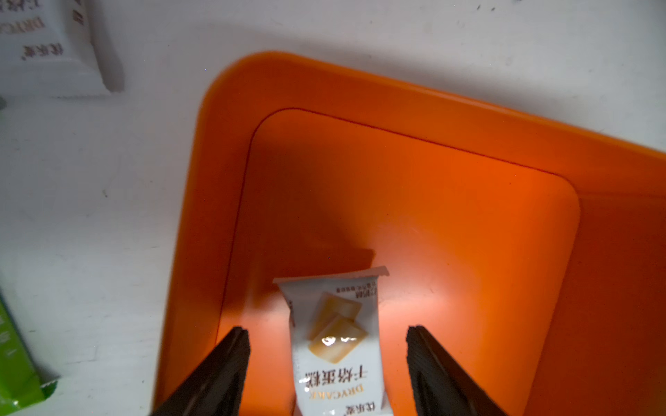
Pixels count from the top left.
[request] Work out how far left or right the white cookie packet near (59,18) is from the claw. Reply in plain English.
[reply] Close to 11.2 centimetres to the left.
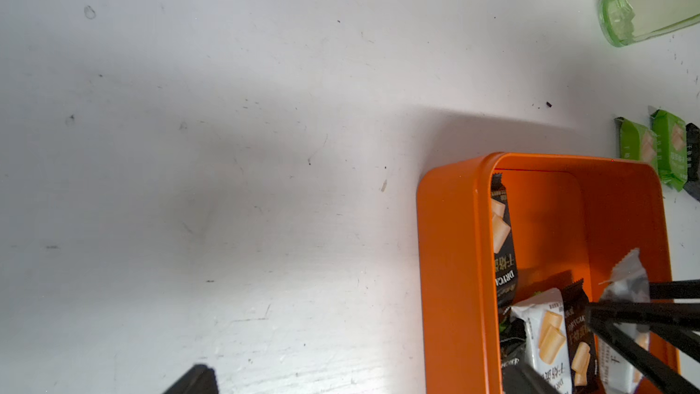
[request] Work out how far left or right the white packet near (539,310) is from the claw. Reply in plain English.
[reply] Close to 11.7 centimetres to the right.
